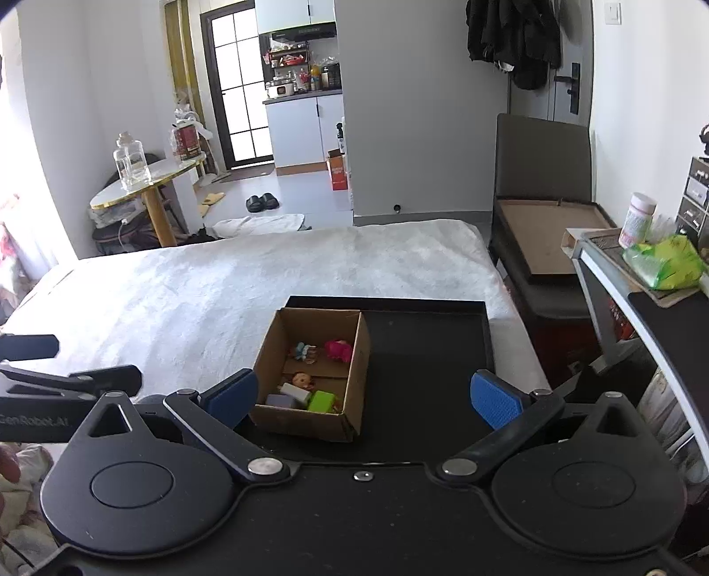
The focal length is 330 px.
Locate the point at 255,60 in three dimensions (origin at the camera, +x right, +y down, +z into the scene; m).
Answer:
(-1.034, -2.236, 2.479)

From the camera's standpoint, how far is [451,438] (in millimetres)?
434

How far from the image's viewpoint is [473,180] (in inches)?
67.92

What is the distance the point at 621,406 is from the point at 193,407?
117 mm

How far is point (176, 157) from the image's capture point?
3.854ft

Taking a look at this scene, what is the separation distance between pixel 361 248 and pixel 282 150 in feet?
7.371

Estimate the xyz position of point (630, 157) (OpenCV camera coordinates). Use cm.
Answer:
(77.2, -39.0, 66.1)

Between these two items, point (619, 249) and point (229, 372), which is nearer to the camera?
point (619, 249)

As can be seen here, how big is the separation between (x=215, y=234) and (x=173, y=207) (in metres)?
0.340

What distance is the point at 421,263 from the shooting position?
31.17 inches

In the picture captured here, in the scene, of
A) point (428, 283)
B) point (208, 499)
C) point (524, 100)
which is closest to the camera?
point (208, 499)

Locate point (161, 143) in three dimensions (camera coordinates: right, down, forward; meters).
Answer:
(-1.181, -0.875, 1.538)

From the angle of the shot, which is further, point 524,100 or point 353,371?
point 524,100

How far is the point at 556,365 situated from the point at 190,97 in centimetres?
357.5

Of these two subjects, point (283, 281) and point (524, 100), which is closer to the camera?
point (283, 281)

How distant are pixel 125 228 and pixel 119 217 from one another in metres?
0.114

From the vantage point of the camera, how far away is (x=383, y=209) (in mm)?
1862

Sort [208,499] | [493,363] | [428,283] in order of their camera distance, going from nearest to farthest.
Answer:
1. [208,499]
2. [493,363]
3. [428,283]

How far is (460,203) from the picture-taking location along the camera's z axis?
181.7cm

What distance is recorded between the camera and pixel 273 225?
194.8cm

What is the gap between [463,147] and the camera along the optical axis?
63.30 inches

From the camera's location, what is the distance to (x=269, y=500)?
0.047 m

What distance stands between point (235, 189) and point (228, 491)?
9.882ft
